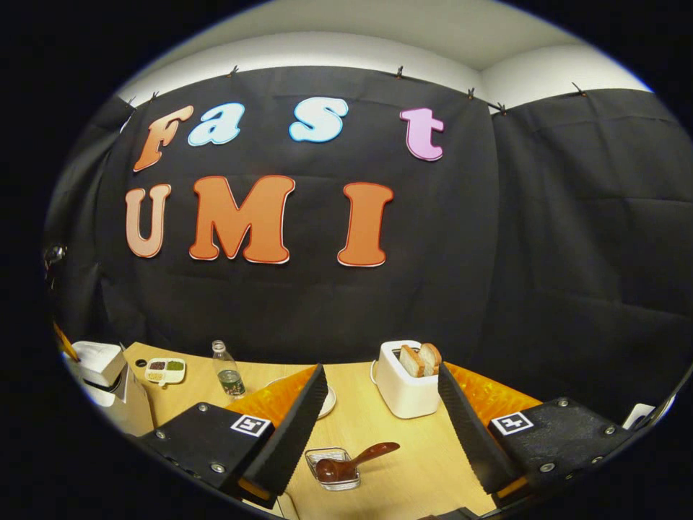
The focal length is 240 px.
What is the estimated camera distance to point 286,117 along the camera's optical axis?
2.126 feet

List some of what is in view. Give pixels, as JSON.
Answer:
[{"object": "wire-mesh chopstick holder", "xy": [337, 485]}]

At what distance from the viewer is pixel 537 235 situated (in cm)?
61.6

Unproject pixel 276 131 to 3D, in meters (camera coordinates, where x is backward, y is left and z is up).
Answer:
(-0.651, 0.254, 0.492)

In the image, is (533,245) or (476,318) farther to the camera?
(476,318)

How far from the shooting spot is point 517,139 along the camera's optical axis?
2.255 ft

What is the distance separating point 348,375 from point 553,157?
45.88 inches

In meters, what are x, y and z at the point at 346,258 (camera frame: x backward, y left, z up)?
(-0.764, 0.002, 0.004)

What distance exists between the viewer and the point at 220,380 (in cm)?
42.0

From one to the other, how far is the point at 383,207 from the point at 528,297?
0.631m

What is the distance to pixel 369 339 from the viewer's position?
82.7 cm

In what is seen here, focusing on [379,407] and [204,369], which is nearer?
[379,407]

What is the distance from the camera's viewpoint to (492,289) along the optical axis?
80.1 cm

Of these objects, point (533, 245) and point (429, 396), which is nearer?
point (429, 396)

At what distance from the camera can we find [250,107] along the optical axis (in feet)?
2.040

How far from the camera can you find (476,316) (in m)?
0.867

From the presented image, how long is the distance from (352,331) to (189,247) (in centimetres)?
67.7

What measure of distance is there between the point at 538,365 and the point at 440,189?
81.9cm
